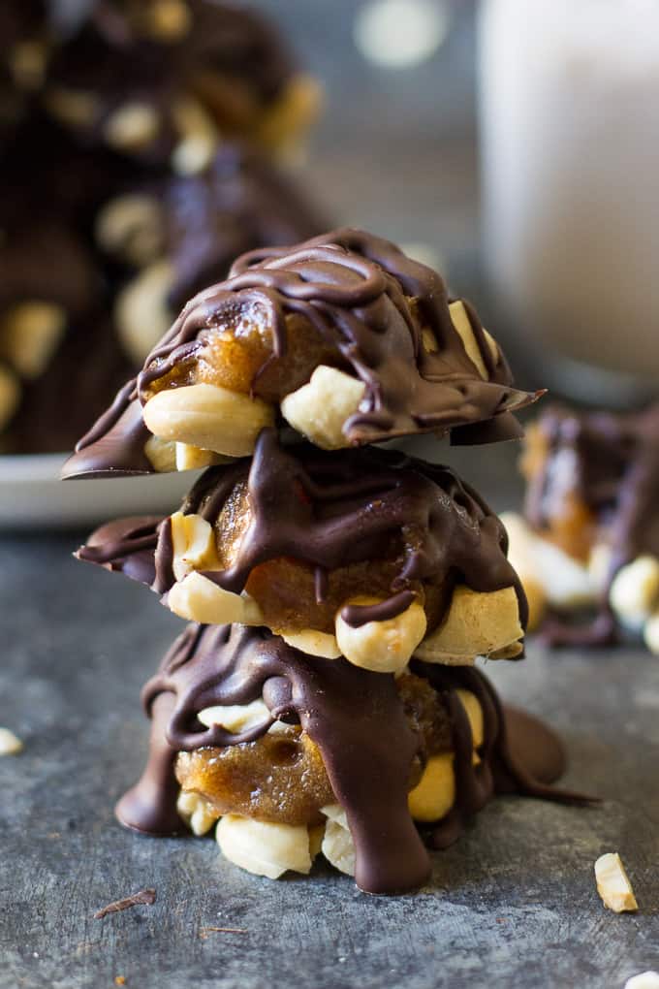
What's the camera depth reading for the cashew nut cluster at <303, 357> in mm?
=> 206 millimetres
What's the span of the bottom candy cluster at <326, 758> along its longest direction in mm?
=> 46 millimetres
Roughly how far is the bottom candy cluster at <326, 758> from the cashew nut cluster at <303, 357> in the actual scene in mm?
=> 43 millimetres
